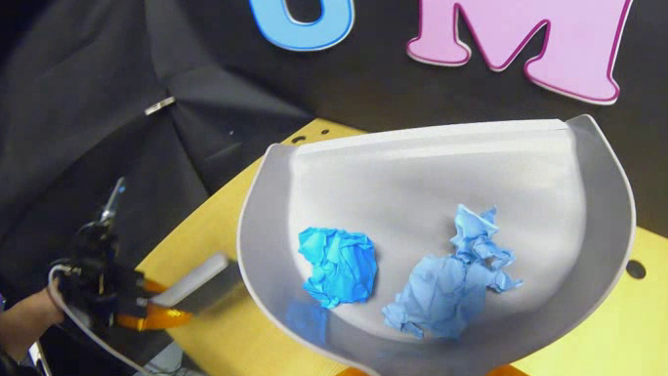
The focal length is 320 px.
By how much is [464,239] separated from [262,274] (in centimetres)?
10.9

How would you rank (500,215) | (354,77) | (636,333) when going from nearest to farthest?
(500,215) → (636,333) → (354,77)

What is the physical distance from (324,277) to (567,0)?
0.45 metres

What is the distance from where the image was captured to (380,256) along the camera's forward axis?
169mm

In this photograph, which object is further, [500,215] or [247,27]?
[247,27]

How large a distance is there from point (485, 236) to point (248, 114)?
92.8 cm

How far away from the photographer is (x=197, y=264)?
0.60 m

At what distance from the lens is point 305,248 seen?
0.594 feet

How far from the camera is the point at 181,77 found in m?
0.88

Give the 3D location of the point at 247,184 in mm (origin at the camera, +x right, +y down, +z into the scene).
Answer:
(-225, -15, 787)

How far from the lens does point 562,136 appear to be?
0.490 feet

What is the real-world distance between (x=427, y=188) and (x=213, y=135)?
3.283 feet

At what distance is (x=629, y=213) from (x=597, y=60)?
369mm

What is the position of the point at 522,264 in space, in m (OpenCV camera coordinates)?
(0.095, 0.044, 0.134)

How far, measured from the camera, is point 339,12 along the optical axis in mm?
510

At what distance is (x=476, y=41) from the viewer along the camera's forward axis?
0.41 meters

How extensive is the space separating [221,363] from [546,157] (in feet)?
1.85

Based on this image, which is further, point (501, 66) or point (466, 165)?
point (501, 66)

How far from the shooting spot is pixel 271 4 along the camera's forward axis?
56.8cm

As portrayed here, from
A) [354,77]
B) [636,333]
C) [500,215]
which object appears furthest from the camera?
[354,77]

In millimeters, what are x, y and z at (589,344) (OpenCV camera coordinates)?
(374, 273, 299)

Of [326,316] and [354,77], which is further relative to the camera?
[354,77]

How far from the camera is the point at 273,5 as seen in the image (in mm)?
568
